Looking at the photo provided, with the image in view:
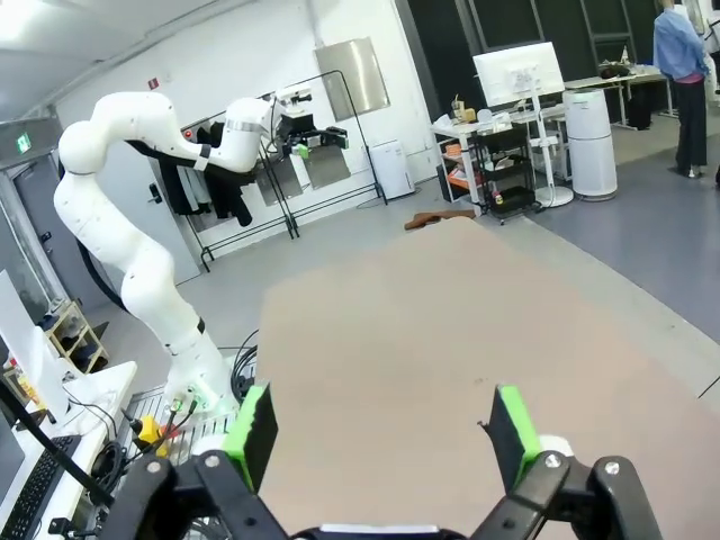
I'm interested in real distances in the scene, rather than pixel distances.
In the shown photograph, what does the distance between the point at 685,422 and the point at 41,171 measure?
17.101 ft

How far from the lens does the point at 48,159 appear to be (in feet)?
11.010

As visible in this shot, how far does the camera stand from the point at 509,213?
119.59 inches

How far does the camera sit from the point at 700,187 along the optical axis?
242.5cm

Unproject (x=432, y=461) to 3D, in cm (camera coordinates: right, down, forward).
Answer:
(8.9, 22.5, 45.6)

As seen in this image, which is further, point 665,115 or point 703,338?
point 665,115

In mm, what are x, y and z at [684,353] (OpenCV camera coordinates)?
(1421, 324, 1324)

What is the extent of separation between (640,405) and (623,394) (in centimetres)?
3.0

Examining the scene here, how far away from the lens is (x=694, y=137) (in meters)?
2.451

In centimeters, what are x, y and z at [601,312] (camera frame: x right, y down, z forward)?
(39.3, 5.3, 57.1)

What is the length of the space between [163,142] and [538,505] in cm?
93.8

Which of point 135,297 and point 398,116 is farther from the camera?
point 398,116

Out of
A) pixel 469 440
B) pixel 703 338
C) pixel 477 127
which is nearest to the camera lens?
pixel 469 440

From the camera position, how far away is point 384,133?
4107 mm

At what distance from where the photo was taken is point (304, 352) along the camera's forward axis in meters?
0.750

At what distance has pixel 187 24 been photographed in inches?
125.95

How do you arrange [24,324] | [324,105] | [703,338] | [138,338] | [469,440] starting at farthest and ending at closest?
[324,105], [138,338], [703,338], [24,324], [469,440]

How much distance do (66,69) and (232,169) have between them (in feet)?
12.005

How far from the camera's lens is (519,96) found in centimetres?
272.6

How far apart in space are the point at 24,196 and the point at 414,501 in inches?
202.82

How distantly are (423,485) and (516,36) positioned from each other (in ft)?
16.166

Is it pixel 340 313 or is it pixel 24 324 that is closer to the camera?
pixel 340 313

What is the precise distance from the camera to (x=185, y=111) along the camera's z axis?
142.36 inches
